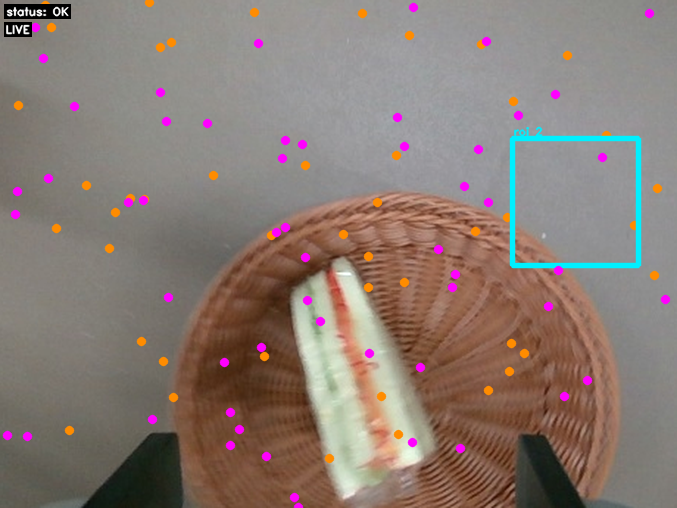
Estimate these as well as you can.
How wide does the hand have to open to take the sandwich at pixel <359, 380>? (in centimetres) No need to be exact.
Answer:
about 6 cm
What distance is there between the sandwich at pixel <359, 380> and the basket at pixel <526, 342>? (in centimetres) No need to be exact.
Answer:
about 14 cm
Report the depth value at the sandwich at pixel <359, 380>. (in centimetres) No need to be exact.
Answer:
about 33 cm
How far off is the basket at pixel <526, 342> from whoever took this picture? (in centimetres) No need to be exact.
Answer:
about 41 cm
